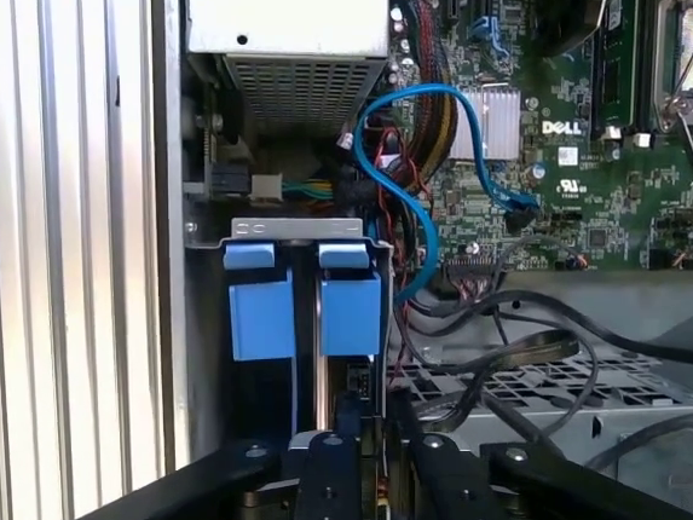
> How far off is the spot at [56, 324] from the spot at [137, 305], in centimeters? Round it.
5 cm.
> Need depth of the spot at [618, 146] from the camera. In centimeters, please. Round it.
31 cm.
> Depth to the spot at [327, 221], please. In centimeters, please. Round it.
16 cm.
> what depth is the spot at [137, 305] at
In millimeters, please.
301 mm.
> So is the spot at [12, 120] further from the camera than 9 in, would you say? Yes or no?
Yes.
